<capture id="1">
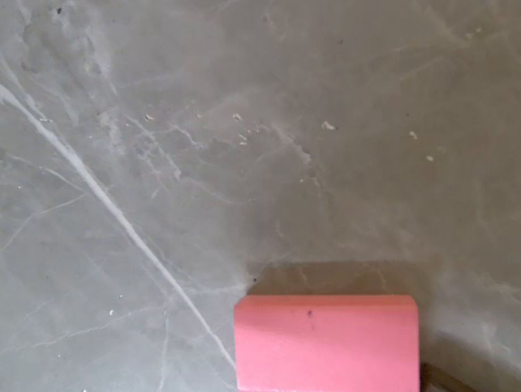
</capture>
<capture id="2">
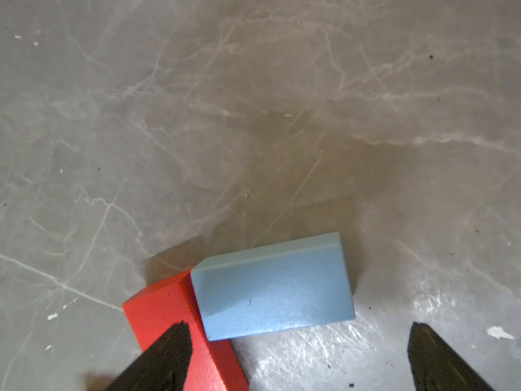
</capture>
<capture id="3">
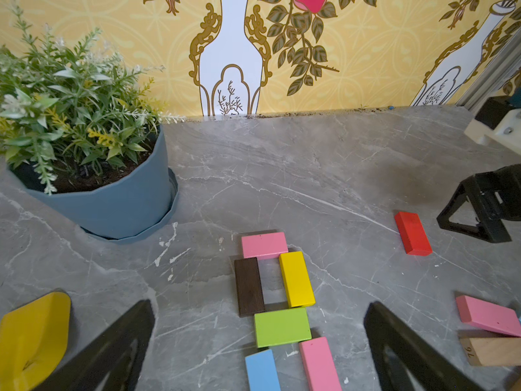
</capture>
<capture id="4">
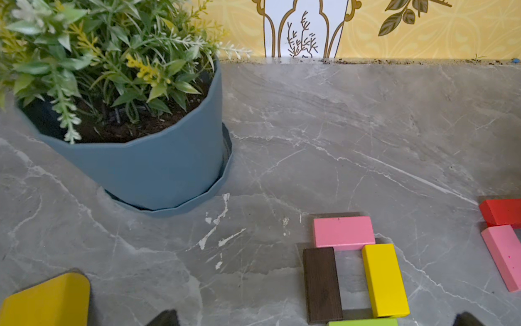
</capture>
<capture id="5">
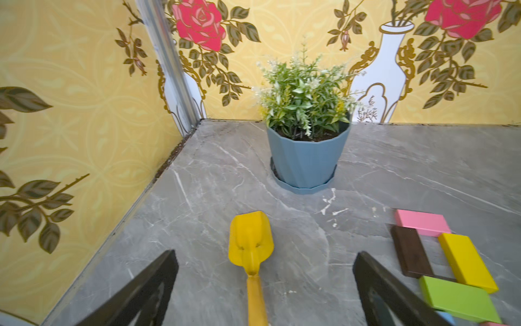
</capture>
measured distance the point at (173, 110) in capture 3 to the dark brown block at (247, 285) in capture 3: 0.367 m
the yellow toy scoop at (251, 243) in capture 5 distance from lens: 0.256 m
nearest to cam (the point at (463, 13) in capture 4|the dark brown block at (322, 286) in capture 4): The dark brown block at (322, 286) in capture 4
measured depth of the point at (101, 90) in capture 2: 0.127 m
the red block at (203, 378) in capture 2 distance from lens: 0.117 m
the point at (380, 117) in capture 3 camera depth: 0.523 m
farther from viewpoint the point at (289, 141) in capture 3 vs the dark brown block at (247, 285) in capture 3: The point at (289, 141) in capture 3
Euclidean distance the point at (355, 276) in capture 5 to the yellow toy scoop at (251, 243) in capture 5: 0.183 m
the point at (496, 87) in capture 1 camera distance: 0.126 m
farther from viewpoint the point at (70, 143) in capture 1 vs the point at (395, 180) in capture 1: The point at (70, 143) in capture 1
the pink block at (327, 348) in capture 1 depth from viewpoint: 0.123 m
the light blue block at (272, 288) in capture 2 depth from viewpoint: 0.104 m
